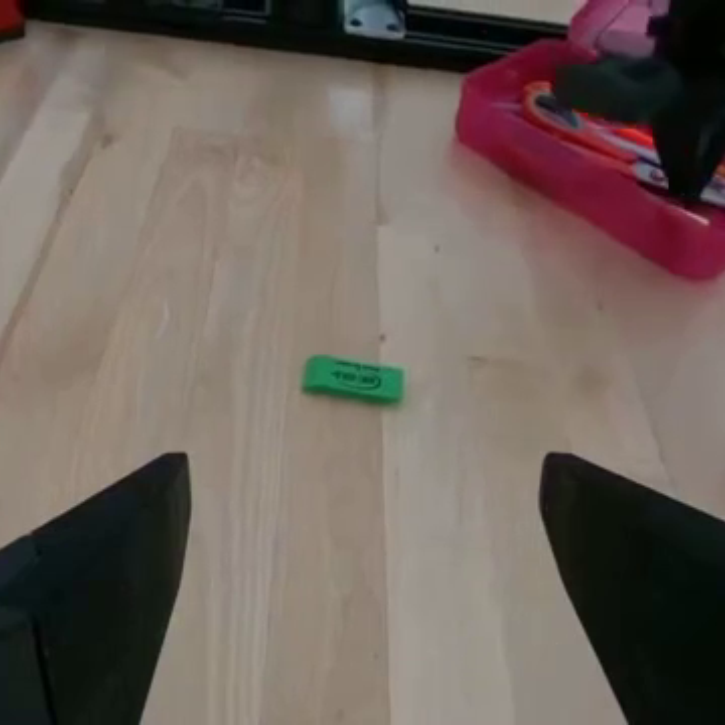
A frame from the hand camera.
What is the remaining forward travel for the fingers to reach the green eraser @ (335, 375)?
A) 4 in
B) 15 in
C) 8 in
Answer: C
